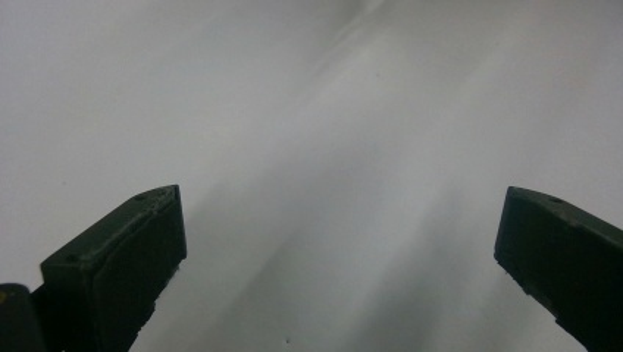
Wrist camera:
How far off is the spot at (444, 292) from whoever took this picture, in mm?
About 122 mm

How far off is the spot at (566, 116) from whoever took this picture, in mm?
About 158 mm

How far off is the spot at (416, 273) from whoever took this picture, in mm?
About 126 mm

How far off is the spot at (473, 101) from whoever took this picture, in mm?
About 166 mm

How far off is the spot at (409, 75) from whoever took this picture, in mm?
About 177 mm

